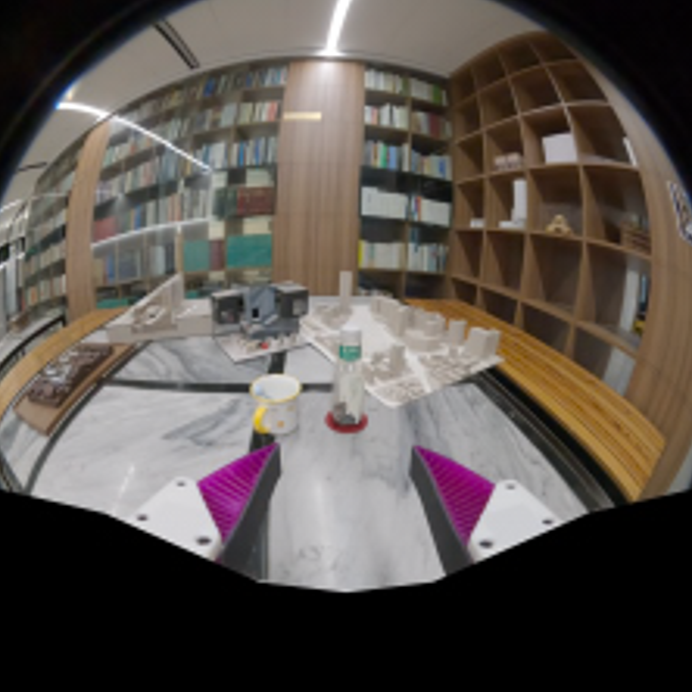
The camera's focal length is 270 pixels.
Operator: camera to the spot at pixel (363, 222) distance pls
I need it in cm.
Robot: 251.4 cm
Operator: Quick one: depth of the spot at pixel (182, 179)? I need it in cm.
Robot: 185.0 cm
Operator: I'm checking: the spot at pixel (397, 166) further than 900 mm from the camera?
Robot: yes
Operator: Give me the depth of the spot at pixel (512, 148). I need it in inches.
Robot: 62.6 in
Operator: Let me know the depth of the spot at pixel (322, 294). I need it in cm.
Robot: 246.1 cm
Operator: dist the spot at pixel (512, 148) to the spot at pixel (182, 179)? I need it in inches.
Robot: 122.1 in
